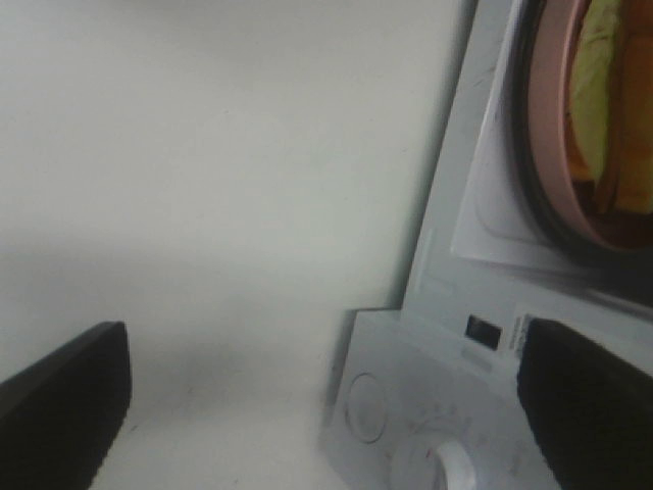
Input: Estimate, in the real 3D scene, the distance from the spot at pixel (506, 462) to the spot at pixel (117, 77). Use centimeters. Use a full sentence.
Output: The straight-line distance between the spot at pixel (506, 462) and the spot at pixel (117, 77) is 24.1 centimeters.
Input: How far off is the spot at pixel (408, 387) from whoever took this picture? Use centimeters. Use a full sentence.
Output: The spot at pixel (408, 387) lies at roughly 26.8 centimeters from the camera.
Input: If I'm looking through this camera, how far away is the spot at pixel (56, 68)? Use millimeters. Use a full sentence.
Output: Seen from the camera, the spot at pixel (56, 68) lies at a depth of 226 millimeters.
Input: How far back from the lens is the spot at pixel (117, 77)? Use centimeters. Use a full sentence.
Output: From where the picture was taken, the spot at pixel (117, 77) is about 23.8 centimeters away.
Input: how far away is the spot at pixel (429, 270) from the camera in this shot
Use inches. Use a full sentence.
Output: The spot at pixel (429, 270) has a depth from the camera of 11.7 inches.
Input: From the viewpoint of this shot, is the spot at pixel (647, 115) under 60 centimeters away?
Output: yes
